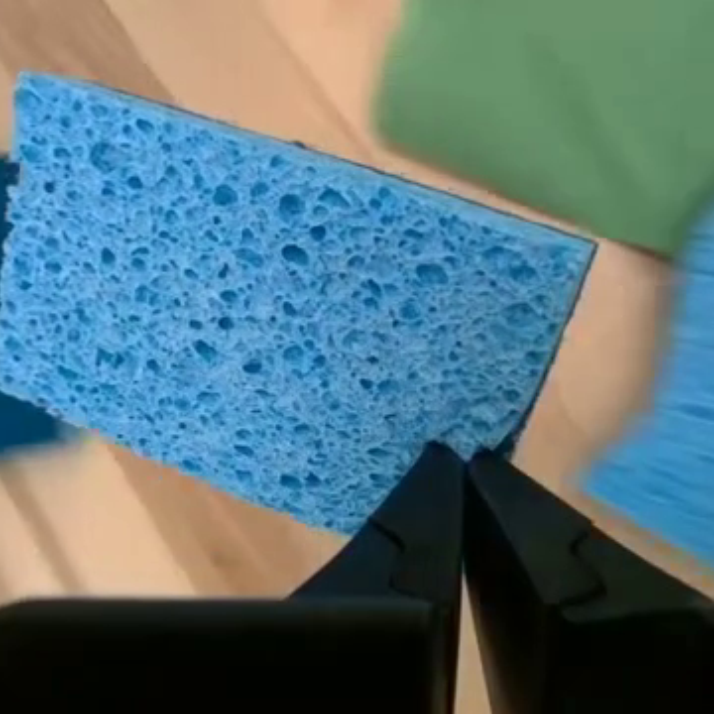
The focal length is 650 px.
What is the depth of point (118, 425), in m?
0.12
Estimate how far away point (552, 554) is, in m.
0.07
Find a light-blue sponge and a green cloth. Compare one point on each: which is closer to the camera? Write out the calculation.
Light-blue sponge: at (284, 316), depth ≈ 10.6 cm
Green cloth: at (601, 106), depth ≈ 19.5 cm
Comparison: 10.6 < 19.5
Answer: light-blue sponge
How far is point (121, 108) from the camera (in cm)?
10.6
